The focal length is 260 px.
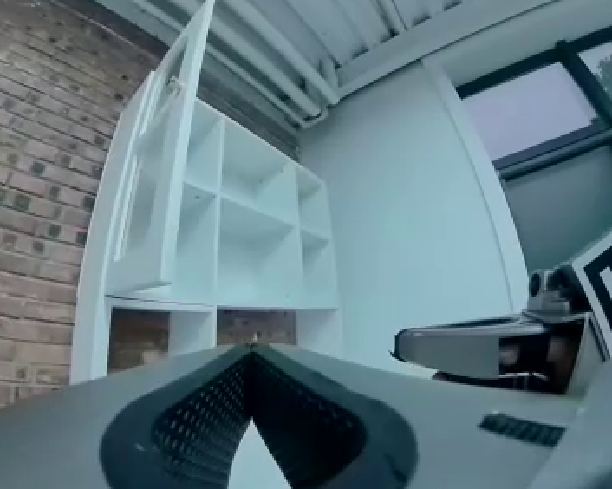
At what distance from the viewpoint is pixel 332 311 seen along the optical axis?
49.36 inches

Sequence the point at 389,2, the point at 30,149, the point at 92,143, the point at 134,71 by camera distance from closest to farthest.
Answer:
the point at 30,149 → the point at 92,143 → the point at 134,71 → the point at 389,2

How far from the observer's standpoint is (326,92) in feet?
4.919

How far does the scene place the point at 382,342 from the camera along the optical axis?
4.554 feet

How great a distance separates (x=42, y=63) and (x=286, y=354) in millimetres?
1198

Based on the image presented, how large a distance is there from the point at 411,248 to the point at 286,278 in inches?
28.98

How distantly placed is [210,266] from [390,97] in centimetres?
163.9

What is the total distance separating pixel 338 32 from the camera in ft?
4.811

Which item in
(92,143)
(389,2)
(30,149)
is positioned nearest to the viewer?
(30,149)

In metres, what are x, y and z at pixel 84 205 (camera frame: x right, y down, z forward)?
(-0.698, -0.109, 0.642)

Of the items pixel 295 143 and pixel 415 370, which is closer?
pixel 415 370

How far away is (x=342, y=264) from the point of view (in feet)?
5.258

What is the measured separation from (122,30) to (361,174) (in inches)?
61.90

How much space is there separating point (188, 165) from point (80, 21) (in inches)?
33.60

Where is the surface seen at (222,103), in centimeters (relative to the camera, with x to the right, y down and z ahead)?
(-46.1, -81.4, 131.4)

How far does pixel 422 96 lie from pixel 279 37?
96.9 centimetres

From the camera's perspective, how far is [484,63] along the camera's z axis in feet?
4.736

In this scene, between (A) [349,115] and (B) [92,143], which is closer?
(B) [92,143]

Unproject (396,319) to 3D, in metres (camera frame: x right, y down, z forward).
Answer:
(0.478, 0.399, 1.377)

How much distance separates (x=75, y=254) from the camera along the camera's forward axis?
1.983ft

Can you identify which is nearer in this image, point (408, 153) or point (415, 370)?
point (415, 370)

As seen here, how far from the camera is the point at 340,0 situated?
1.247m

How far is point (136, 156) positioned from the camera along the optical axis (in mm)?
499
